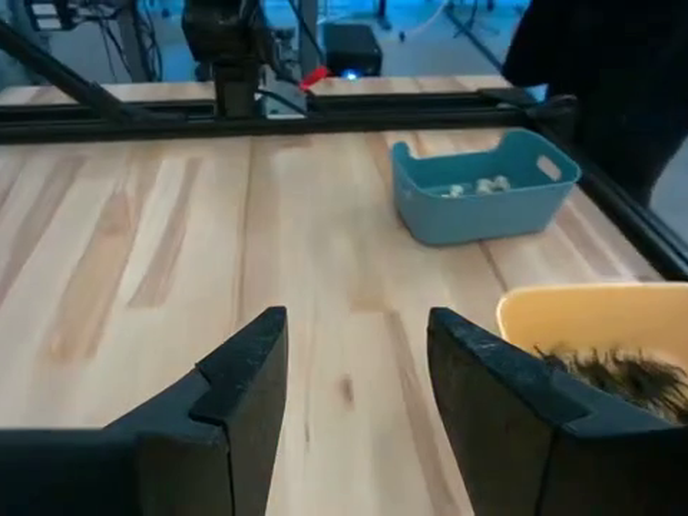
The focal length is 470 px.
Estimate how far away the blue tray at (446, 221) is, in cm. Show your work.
True size ≈ 16.2 cm
Edges: (394, 196), (578, 176)
Size in the image = √((578 − 394)² + (196 − 176)²) = 185 px
Distance = focal length × true size ÷ size in the image = 470 × 16.2 ÷ 185 = 41.2 cm
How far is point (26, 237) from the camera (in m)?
0.425
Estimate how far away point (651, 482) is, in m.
0.046
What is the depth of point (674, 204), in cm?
194.9
